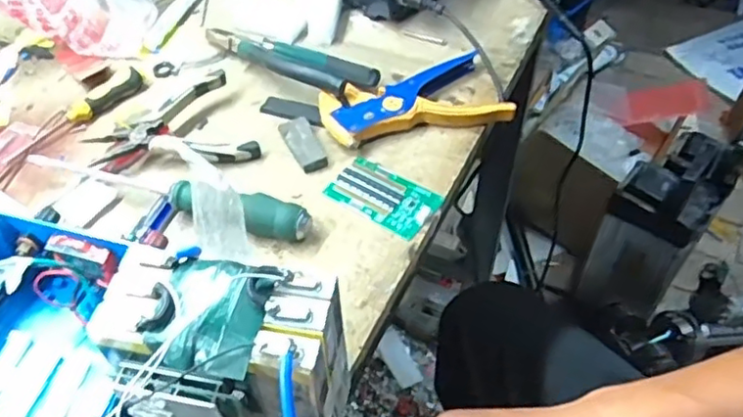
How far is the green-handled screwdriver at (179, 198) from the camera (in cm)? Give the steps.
Edge pixels: (26, 160), (305, 209)
True span across the view ≈ 23.5 cm
Span in pixels = √((305 - 26)² + (209 - 160)²) = 283 px
Focal length ≈ 630 px
Distance from the camera = focal length · true span / span in pixels = 630 · 23.5 / 283 = 52.3 cm
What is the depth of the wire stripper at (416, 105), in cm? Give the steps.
Edge pixels: (335, 140), (512, 103)
True span across the view ≈ 16.8 cm
Span in pixels = √((512 - 335)² + (140 - 103)²) = 181 px
Distance from the camera = focal length · true span / span in pixels = 630 · 16.8 / 181 = 58.5 cm
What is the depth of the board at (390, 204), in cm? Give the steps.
Edge pixels: (339, 173), (428, 221)
True span across the view ≈ 8.5 cm
Span in pixels = √((428 - 339)² + (221 - 173)²) = 101 px
Distance from the camera = focal length · true span / span in pixels = 630 · 8.5 / 101 = 53.0 cm
